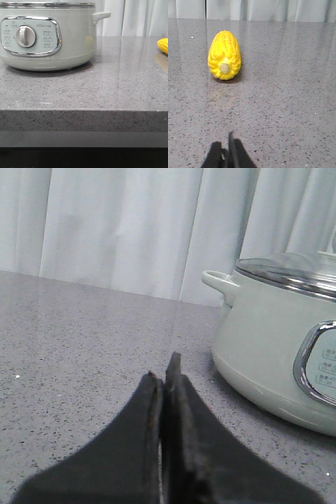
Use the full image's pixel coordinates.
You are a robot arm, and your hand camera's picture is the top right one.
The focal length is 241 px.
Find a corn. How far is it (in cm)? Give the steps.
Location: (224, 55)
Edge pixels: (208, 55), (241, 55)
Span in the image = 241 - 208 = 33 px
True span: about 4.9 cm
Distance from the camera = focal length * true span / span in the image = 241 * 4.9 / 33 = 35.8 cm
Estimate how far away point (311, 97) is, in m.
0.319
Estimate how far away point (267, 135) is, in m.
0.247
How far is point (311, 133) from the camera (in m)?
0.253
